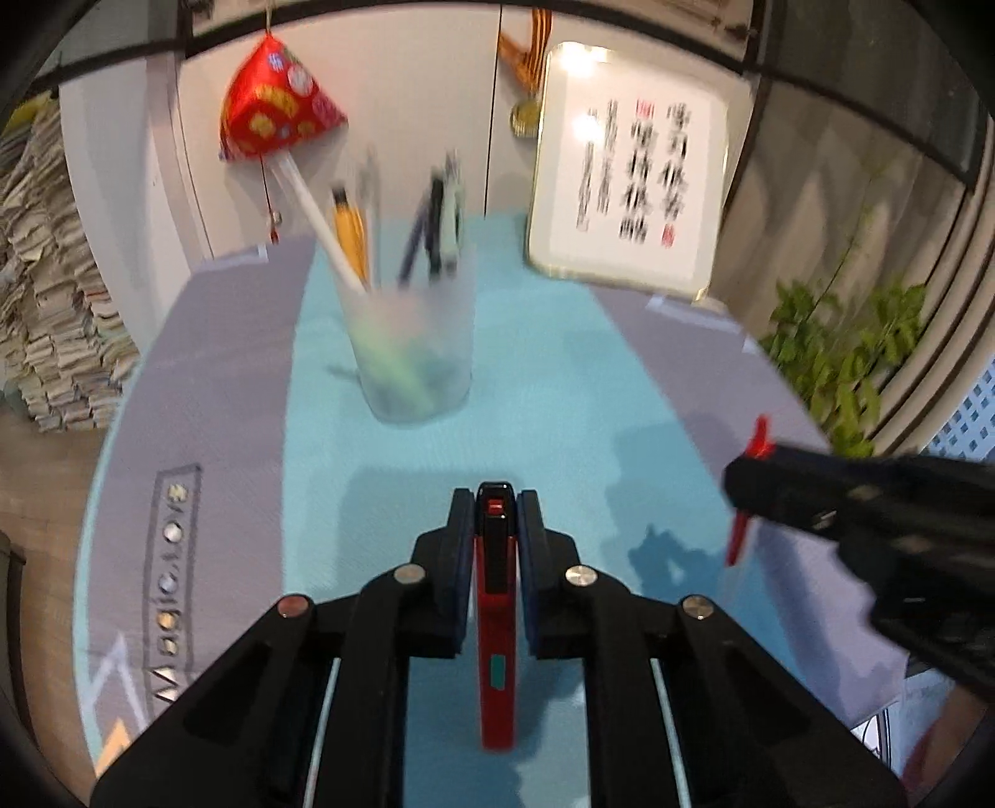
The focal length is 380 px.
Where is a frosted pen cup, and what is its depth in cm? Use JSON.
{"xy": [412, 337], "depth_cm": 17.4}
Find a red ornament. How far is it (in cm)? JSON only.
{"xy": [288, 119], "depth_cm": 32.8}
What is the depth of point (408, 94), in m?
0.421
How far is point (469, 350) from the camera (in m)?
0.216
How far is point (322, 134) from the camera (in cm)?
43.2
